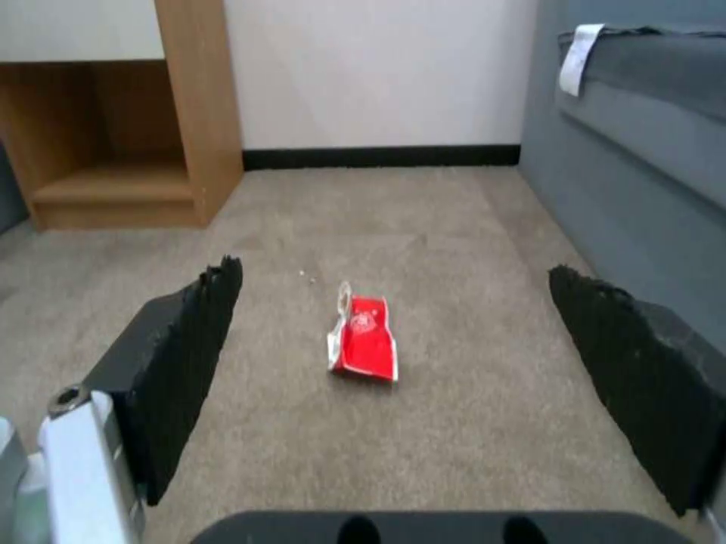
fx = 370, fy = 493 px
How far is point x=464, y=377 from me, looking through this camera (centimetres)? 50.0 centimetres
What is the distance between the camera and point x=74, y=289 (centimetres)? 67.7 centimetres
please estimate depth for point x=454, y=450
Measure in centimetres. 42.0 centimetres
When you look at this photo, can you tell me which of the two, point x=483, y=156 or point x=19, y=180, is positioned farther away from the camera that took it? point x=483, y=156
distance from camera to point x=31, y=427 (centimetres)? 45.3 centimetres
Camera distance of point x=432, y=107 (centimetres)? 105.2 centimetres
